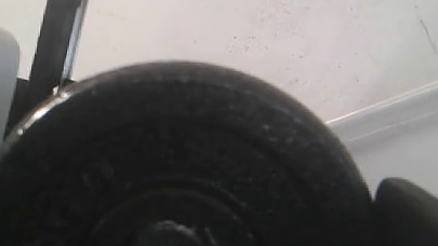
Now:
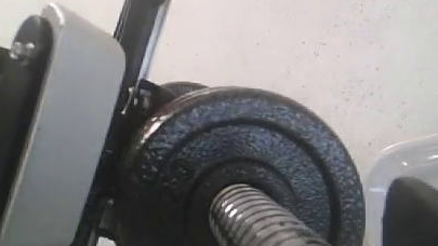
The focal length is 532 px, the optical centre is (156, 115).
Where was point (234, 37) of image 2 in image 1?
[173, 37]
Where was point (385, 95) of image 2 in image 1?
[309, 80]
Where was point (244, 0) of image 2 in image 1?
[180, 1]
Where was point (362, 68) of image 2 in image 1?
[288, 57]
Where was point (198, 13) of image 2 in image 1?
[139, 16]
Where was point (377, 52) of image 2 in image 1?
[300, 41]
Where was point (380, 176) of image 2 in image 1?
hidden
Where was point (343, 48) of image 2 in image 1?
[270, 39]
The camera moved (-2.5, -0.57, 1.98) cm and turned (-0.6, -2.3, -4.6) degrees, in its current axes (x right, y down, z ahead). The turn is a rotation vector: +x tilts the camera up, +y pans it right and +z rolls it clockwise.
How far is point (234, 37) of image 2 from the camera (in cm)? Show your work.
Match in image 1: (173, 37)
Lens distortion: small
Without the rotation = (173, 37) rotated by (0.6, 2.3, 4.6) degrees = (201, 34)
Parallax in x = 201 − 234 = -33 px
Pixels from centre = 201 − 156 = 45 px
Depth = (focal length × move right − pixels from centre × move ahead) ÷ parallax = (532 × (-2.5) − 45 × 1.98) ÷ (-33) = (-1330 − 89.1) ÷ (-33) = -1419.1 ÷ (-33) = 43.0 cm
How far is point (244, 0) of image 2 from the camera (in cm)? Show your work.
Match in image 1: (180, 1)
Lens distortion: small
Without the rotation = (180, 1) rotated by (0.6, 2.3, 4.6) degrees = (211, -2)
Parallax in x = 211 − 244 = -33 px
Pixels from centre = 211 − 156 = 55 px
Depth = (focal length × move right − pixels from centre × move ahead) ÷ parallax = (532 × (-2.5) − 55 × 1.98) ÷ (-33) = (-1330 − 108.9) ÷ (-33) = -1438.9 ÷ (-33) = 43.6 cm
